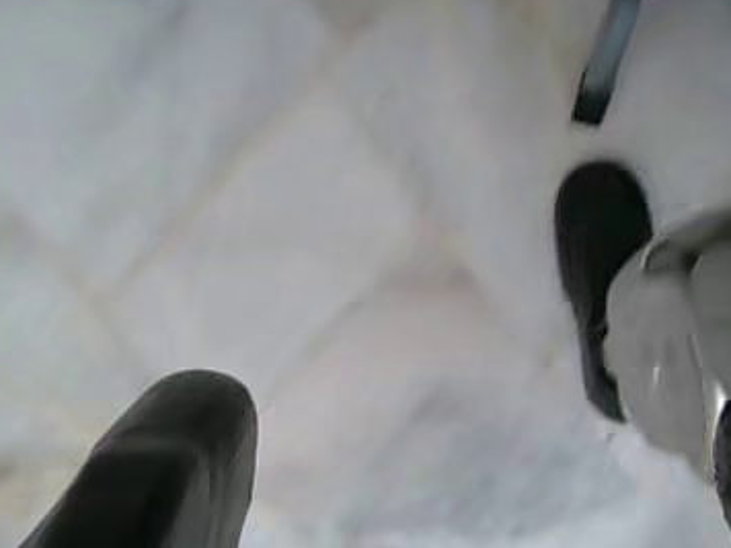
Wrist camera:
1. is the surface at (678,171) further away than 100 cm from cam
No
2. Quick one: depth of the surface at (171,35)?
Roughly 64.6 cm
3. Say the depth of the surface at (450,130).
Roughly 61.9 cm
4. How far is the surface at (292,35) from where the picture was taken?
Roughly 63.1 cm
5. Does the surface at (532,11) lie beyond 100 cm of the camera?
No
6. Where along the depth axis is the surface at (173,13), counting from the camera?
Roughly 64.3 cm
